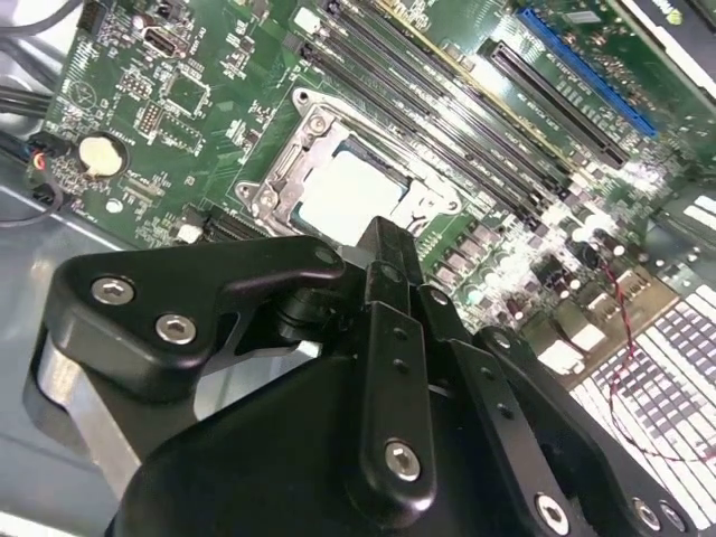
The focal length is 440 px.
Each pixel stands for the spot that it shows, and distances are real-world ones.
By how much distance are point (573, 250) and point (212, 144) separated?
20.8cm

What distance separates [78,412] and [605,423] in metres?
0.244

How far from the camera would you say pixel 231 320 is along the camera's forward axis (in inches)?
3.71

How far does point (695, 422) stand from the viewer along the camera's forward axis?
195mm

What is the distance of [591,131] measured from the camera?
8.40 inches

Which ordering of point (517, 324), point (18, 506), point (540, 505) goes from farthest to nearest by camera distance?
point (517, 324), point (18, 506), point (540, 505)

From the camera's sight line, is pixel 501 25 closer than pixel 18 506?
No

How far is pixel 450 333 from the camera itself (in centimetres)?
10.9

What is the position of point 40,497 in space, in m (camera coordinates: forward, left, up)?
(0.130, 0.093, -0.068)

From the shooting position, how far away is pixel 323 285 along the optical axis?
4.26 inches

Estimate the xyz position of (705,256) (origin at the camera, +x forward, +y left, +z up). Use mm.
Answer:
(223, -178, 5)

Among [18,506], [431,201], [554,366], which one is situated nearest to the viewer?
[18,506]

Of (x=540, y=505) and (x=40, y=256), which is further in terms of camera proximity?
(x=40, y=256)

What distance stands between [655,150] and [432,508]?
0.784ft

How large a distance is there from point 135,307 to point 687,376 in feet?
0.788

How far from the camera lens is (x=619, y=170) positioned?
0.767 ft

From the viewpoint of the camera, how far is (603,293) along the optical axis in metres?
0.253

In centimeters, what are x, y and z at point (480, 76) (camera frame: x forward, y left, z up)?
(20.9, -5.9, 9.0)

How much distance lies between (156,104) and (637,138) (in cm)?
24.2

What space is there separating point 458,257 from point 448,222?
21mm

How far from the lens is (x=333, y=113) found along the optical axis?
213 millimetres

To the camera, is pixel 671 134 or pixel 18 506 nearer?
pixel 18 506

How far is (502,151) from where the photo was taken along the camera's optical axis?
8.86 inches
